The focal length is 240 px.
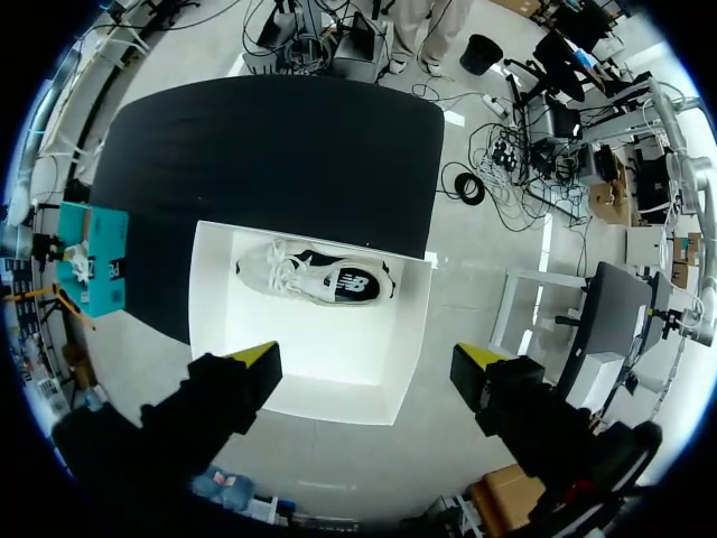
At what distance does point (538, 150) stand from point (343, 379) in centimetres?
172.8

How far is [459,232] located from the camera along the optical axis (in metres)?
1.28

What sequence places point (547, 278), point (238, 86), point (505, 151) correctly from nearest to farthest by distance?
point (238, 86), point (547, 278), point (505, 151)

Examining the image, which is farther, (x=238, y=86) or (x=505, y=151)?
(x=505, y=151)

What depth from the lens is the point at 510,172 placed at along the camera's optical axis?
126.6 centimetres

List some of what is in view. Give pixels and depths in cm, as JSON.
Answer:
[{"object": "white box", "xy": [219, 337], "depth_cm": 41.8}]

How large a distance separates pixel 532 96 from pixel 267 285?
6.321 feet

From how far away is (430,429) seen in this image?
4.503ft

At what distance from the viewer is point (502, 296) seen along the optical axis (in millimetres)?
1335

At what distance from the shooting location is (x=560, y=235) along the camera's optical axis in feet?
4.43

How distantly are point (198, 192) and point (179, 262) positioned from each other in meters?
0.17

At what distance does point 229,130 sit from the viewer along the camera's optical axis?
0.42m

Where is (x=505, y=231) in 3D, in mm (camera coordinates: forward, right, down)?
(1306, 911, -209)

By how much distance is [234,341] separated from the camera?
17.92 inches

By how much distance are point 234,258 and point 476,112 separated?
1653mm

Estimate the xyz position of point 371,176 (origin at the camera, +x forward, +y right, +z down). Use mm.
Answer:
(461, 17, -179)

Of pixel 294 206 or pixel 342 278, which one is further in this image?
pixel 294 206

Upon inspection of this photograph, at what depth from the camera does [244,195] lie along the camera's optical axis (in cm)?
44.2
